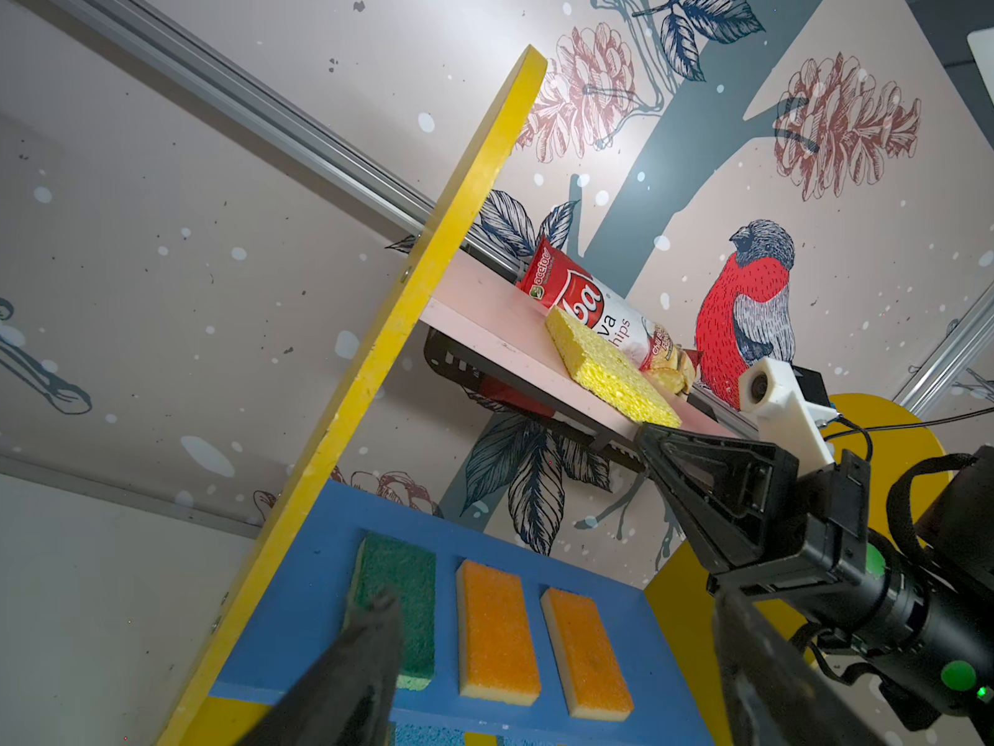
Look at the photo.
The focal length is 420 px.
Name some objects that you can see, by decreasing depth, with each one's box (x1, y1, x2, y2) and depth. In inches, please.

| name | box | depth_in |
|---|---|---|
| red chips bag | [518, 238, 698, 394] | 17.2 |
| orange sponge | [542, 588, 634, 722] | 15.9 |
| green sponge | [343, 533, 436, 691] | 14.8 |
| orange sponge | [457, 560, 541, 706] | 14.3 |

